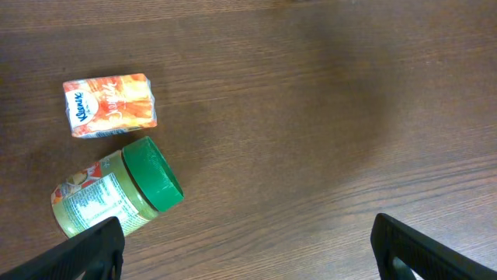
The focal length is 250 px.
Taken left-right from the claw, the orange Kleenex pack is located 5.2in to the left.
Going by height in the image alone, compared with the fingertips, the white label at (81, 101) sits higher.
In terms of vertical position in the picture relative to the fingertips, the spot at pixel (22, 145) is further up.
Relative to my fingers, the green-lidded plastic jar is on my left.
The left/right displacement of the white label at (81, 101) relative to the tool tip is 6.1in to the left.
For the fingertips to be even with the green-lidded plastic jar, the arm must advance 3.3in.
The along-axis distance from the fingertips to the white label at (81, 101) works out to 6.1in.
